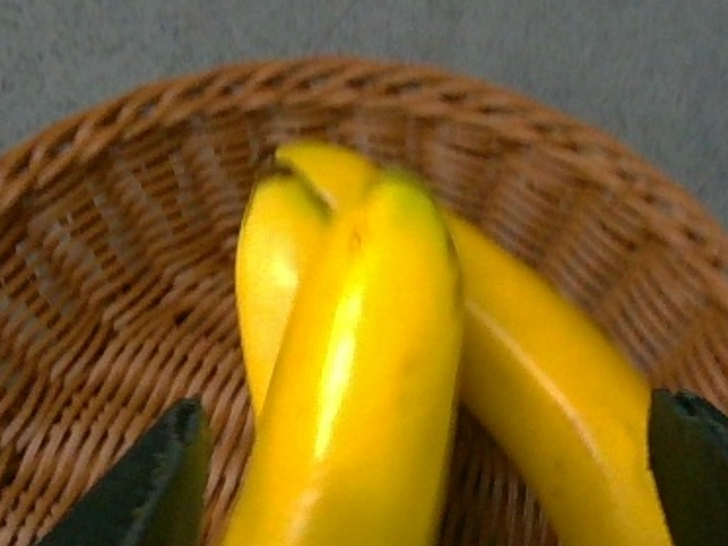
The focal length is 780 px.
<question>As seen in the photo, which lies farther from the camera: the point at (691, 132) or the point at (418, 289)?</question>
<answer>Looks like the point at (691, 132).</answer>
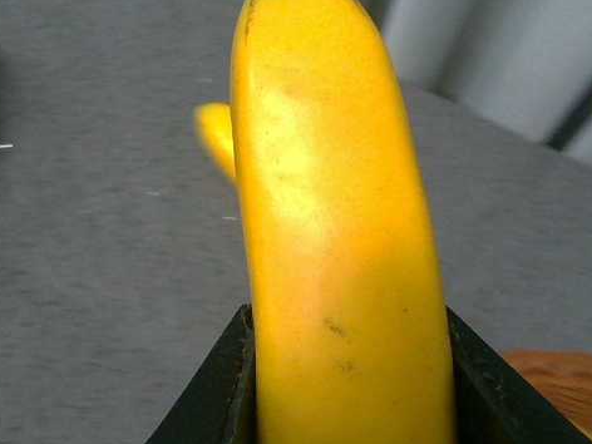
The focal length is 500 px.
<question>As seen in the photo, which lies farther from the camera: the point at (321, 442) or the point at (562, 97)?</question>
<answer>Looks like the point at (562, 97).</answer>
